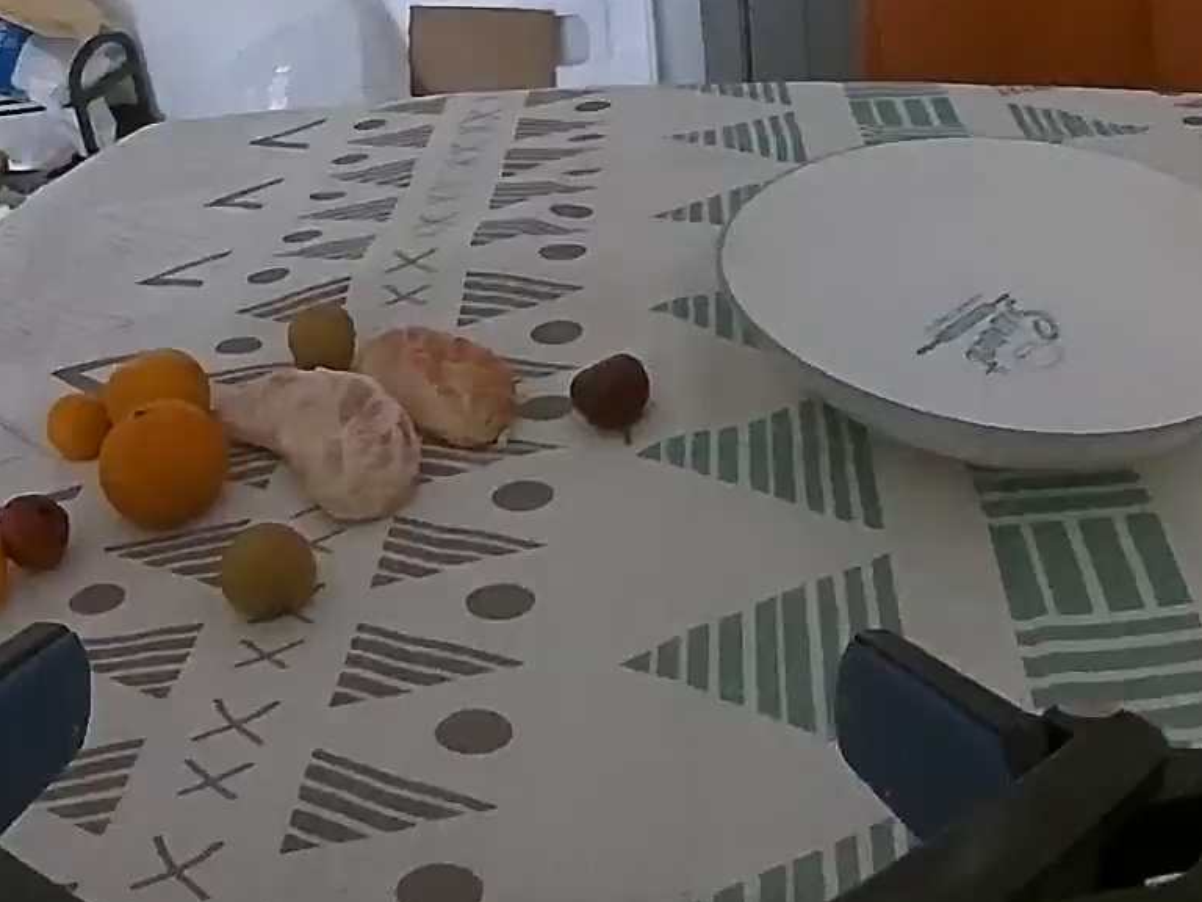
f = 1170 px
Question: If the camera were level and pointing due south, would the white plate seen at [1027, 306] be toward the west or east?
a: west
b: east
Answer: a

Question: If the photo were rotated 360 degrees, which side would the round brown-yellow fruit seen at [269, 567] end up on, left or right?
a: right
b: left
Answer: b

